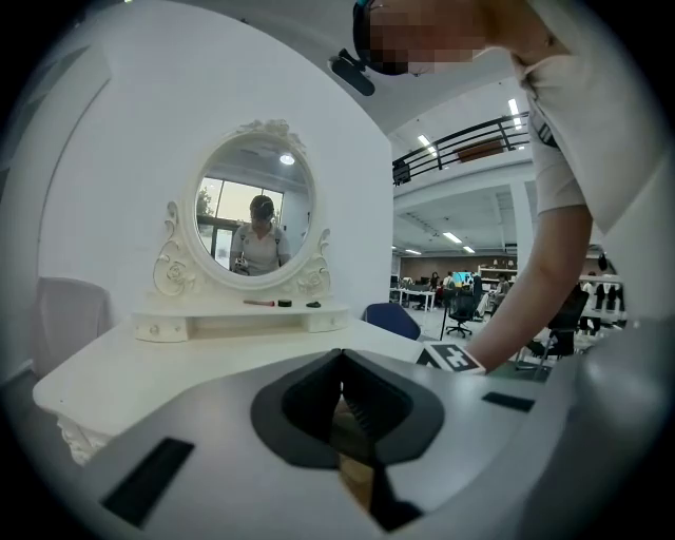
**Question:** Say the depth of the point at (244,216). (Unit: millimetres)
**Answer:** 514 mm, roughly.

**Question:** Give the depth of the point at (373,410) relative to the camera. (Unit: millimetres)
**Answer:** The depth is 70 mm.

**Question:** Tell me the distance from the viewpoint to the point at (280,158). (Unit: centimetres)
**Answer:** It's about 55.3 cm away.

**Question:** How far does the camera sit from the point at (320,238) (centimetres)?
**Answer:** About 65.3 cm.

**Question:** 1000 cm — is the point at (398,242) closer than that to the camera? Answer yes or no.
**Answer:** Yes.

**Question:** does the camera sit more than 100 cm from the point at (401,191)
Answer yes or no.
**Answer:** Yes.

